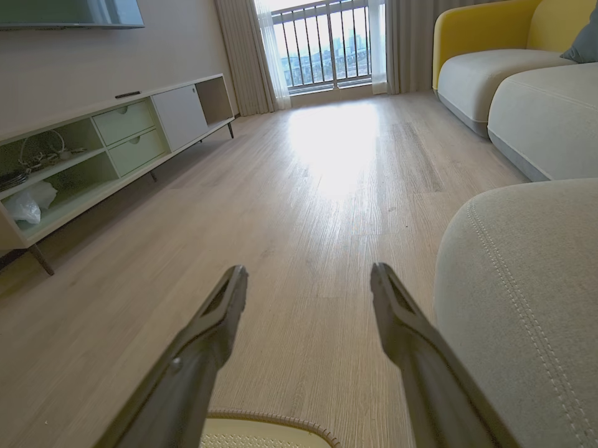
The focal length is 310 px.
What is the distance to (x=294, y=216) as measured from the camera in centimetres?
122.9

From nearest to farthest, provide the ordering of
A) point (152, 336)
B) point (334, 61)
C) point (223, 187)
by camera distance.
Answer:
point (152, 336)
point (223, 187)
point (334, 61)

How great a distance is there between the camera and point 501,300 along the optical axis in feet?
1.027

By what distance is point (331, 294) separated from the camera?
817 mm

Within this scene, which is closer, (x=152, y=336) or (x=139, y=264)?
(x=152, y=336)

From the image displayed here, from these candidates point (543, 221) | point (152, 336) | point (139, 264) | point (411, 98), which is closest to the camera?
point (543, 221)

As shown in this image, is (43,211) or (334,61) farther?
(334,61)

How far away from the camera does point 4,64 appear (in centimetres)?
127.0

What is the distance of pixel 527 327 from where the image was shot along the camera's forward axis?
269 millimetres

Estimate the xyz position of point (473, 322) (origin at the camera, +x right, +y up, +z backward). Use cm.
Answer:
(20.8, -11.8, -36.4)

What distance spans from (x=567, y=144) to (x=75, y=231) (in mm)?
1955

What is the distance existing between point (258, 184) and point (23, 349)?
108.3 centimetres

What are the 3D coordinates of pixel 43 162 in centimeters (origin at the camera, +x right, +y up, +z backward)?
(-101.5, 24.4, -123.3)

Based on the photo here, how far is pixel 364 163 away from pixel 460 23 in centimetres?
161.1

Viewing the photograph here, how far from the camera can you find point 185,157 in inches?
93.59

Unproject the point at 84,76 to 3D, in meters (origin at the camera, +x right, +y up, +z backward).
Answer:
(-1.152, 0.795, -1.659)

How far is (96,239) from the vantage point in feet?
4.515

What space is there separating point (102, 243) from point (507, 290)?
4.803 feet

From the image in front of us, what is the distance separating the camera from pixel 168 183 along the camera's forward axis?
1899 millimetres

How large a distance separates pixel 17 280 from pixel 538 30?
316.7cm

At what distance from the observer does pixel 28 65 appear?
1373 millimetres

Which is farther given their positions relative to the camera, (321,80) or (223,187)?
(321,80)

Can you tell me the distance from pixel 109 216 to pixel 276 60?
100.49 inches
